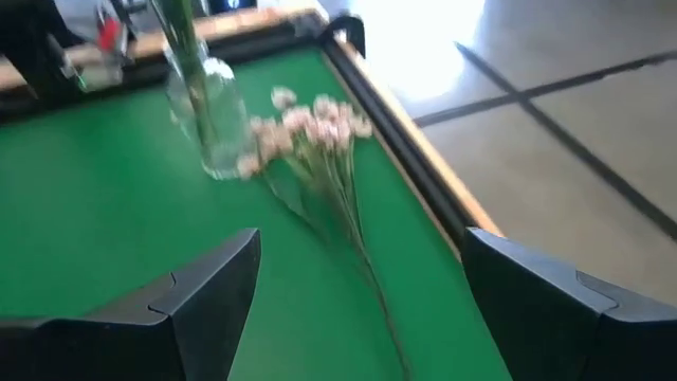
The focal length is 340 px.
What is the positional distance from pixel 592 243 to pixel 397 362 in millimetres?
1260

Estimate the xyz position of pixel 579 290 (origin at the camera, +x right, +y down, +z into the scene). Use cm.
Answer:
(4.8, 2.1, 6.7)

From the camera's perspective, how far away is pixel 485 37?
2122mm

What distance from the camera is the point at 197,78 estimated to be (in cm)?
28.5

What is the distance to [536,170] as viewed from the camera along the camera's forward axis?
1.399 metres

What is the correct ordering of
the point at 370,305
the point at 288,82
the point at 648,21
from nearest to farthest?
1. the point at 370,305
2. the point at 288,82
3. the point at 648,21

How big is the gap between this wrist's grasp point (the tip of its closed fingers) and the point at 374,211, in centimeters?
20.2

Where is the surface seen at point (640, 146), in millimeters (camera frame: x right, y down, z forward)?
(1289, -171, 1442)

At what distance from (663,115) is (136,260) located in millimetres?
2117

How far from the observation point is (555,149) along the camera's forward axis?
146.5 centimetres

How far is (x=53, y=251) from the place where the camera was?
0.309 metres

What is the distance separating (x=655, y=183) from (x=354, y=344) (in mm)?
1626

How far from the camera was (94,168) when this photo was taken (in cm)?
37.6

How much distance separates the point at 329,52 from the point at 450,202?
0.982 feet

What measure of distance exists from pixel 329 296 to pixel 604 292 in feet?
0.705

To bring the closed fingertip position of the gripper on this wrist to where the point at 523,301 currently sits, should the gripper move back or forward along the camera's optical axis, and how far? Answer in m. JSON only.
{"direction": "back", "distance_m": 0.029}

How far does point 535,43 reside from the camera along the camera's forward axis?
6.649 ft

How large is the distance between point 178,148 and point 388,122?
0.238 metres

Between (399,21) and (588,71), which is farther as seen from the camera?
(399,21)

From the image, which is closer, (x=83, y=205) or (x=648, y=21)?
(x=83, y=205)

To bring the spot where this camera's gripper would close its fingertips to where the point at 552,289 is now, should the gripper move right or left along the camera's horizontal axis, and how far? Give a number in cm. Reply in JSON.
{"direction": "right", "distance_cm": 3.4}

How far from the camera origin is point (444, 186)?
30.6 centimetres

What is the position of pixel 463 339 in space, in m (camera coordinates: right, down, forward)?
(0.087, 0.104, 0.234)

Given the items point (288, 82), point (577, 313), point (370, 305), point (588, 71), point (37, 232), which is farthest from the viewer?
point (588, 71)

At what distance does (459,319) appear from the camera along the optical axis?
0.243m

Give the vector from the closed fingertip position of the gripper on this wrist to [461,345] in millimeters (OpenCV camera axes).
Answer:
(74, 89, 122)

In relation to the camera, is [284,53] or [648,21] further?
[648,21]
